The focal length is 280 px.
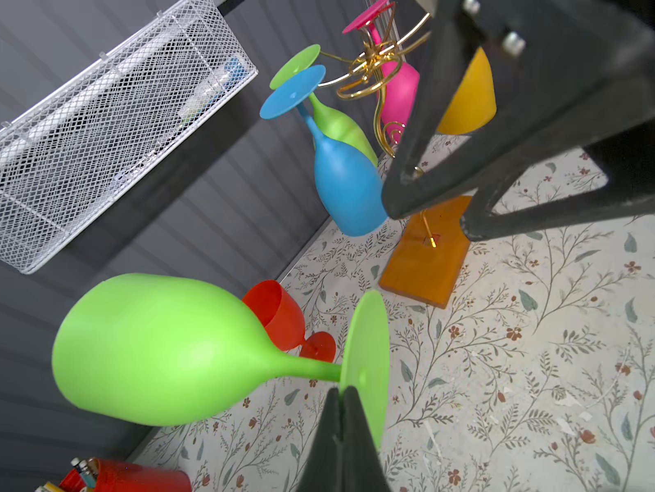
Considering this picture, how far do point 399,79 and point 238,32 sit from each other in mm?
320

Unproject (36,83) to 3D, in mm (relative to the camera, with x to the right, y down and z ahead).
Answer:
(-386, -203, 387)

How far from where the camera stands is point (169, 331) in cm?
13.3

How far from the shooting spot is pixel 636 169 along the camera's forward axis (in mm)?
95

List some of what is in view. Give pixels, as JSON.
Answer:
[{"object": "lime-green wine glass", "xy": [161, 349]}]

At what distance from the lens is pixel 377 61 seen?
0.29 m

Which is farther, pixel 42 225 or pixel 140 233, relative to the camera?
pixel 140 233

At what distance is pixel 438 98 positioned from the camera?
0.09 meters

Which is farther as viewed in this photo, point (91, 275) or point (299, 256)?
point (299, 256)

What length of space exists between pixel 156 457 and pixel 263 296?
40.0 centimetres

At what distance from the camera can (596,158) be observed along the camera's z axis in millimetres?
106

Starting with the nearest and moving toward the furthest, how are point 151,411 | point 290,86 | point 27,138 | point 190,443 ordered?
point 151,411 → point 290,86 → point 27,138 → point 190,443

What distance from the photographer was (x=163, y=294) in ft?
0.49

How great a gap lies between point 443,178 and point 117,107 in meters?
0.47

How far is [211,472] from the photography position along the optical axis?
47.0 centimetres

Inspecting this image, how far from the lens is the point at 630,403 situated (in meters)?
0.27

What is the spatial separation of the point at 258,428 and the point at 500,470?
0.36 metres

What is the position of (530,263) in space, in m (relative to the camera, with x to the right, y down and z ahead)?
(0.306, 0.025, 0.398)
